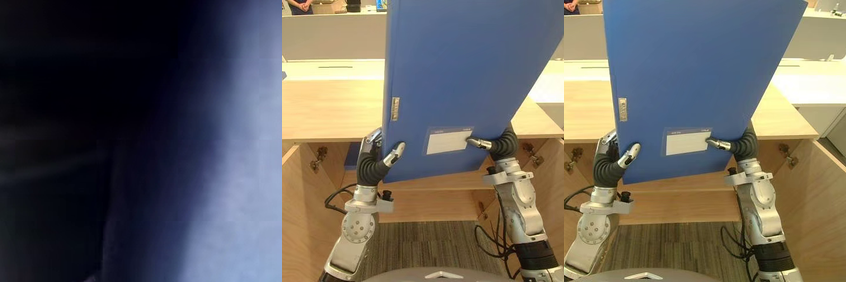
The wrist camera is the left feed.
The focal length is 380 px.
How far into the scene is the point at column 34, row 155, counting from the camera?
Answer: approx. 2.7 inches
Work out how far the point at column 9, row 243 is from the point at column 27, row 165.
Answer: approx. 0.6 inches
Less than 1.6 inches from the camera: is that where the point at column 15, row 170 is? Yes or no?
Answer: no
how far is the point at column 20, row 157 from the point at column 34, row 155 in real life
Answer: approx. 0.1 inches
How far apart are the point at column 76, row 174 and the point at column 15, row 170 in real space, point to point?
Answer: approx. 0.4 inches
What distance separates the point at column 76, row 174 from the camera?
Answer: approx. 2.9 inches
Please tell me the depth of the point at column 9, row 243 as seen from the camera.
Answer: approx. 2.8 inches
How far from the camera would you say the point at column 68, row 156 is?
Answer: approx. 2.8 inches
